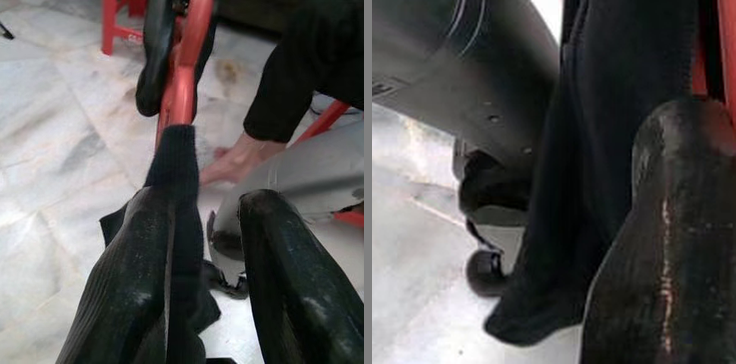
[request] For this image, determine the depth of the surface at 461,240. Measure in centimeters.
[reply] 85.6cm.
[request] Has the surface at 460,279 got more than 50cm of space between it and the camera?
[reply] Yes.
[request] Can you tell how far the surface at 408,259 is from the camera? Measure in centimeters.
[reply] 86.1cm.
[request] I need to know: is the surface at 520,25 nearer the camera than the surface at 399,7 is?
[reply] No.
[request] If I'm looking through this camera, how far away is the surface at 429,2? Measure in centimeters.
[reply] 28.9cm.
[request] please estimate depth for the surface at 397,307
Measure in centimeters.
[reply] 84.1cm.
